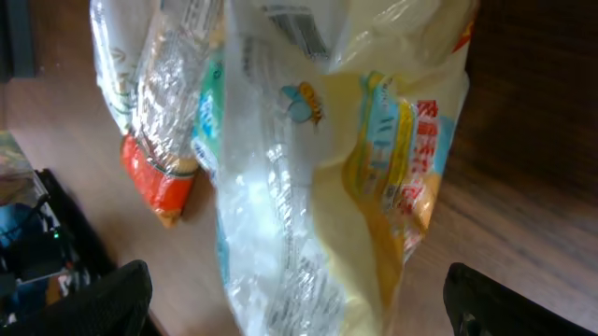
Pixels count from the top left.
Operator: Work out how far the spot at pixel (536, 292) is from the camera's viewpoint.
Robot: Maybe 115 mm.
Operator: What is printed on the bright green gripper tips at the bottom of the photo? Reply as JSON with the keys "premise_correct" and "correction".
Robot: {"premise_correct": false, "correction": "The gripper tips are black, not bright green, and no print can be seen on them."}
Operator: distance from camera to the spot at pixel (274, 133)?
Robot: I'd say 85 mm.
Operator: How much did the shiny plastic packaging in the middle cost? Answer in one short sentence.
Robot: The photo doesn't show what it cost, so I can't tell.
Operator: Compare the depth of the spot at pixel (44, 250) and the bag at pixel (375, 168). Which is farther?
Robot: the spot at pixel (44, 250)
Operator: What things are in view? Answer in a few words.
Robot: Crumpled plastic packaging, a brown wooden surface, black gripper tips, and dark clutter at the left edge.
